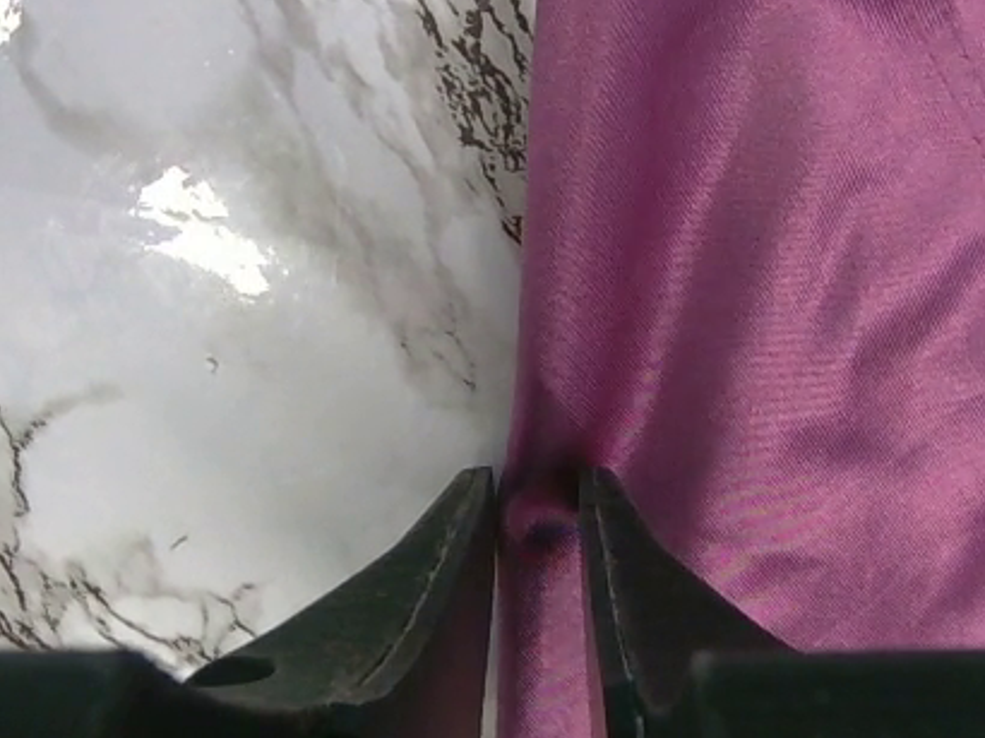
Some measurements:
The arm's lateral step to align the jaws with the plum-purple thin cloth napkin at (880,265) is 5.3 cm to the right.
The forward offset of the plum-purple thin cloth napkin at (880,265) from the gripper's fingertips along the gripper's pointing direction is 2.3 cm.
